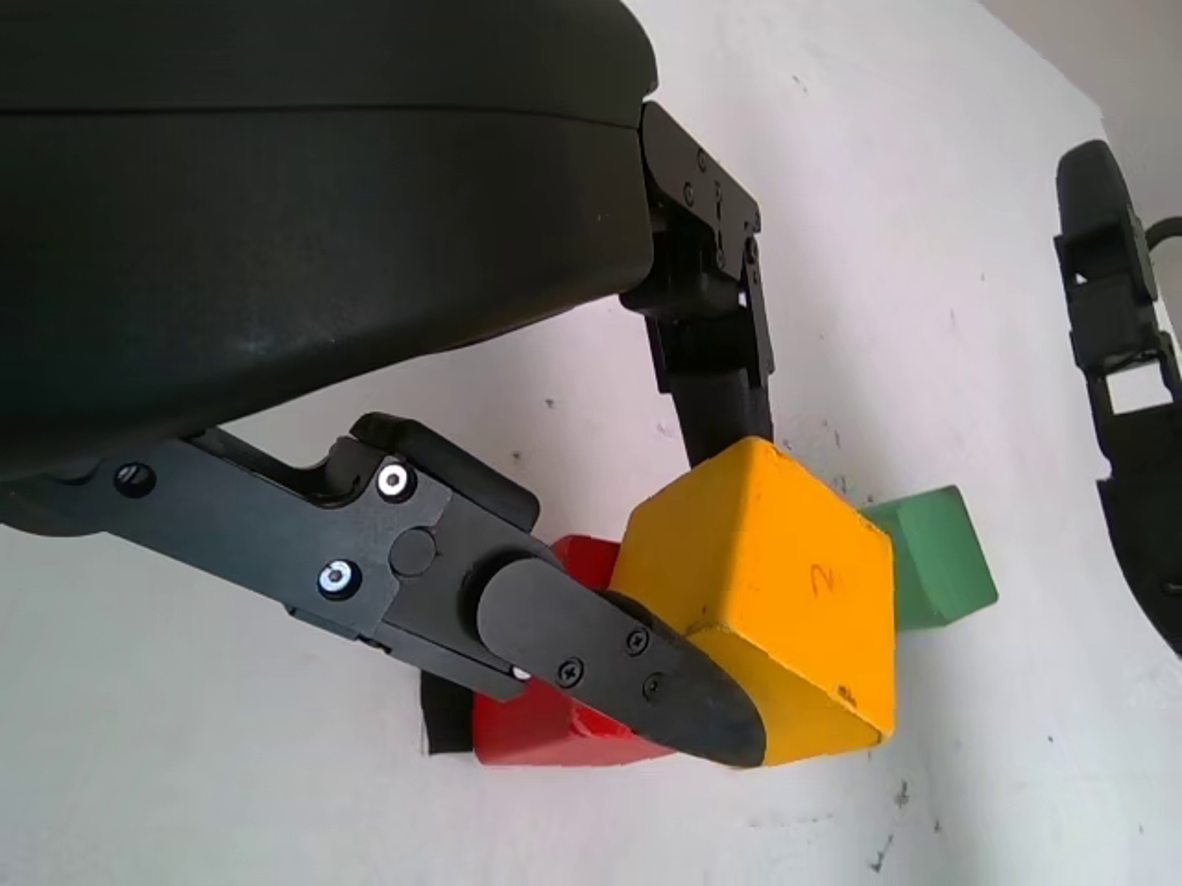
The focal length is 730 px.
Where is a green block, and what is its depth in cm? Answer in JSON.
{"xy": [942, 571], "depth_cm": 26.4}
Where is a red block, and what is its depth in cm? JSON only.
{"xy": [543, 728], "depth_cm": 16.4}
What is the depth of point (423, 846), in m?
0.178
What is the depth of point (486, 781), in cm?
19.2
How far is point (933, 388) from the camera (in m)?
0.409
